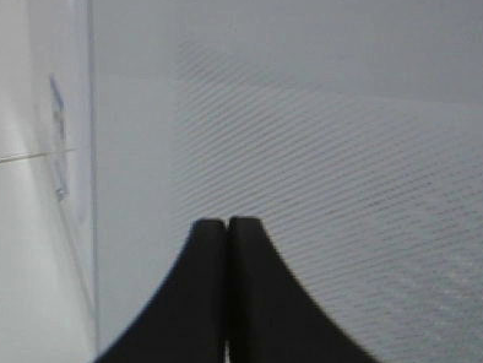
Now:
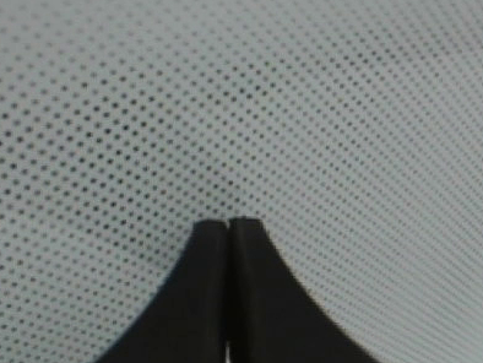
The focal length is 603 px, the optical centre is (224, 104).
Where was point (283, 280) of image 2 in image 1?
on the gripper
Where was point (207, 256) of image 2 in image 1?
on the gripper
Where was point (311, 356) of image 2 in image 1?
on the gripper
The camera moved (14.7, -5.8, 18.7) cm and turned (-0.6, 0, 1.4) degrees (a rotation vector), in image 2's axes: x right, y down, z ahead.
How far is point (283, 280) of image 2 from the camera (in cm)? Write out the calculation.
Same point in image 1: it moves with the camera, so can't triangulate
Depth by eye ≈ 9.2 cm
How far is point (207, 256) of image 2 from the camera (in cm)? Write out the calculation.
Same point in image 1: it moves with the camera, so can't triangulate
Depth by eye ≈ 9.9 cm
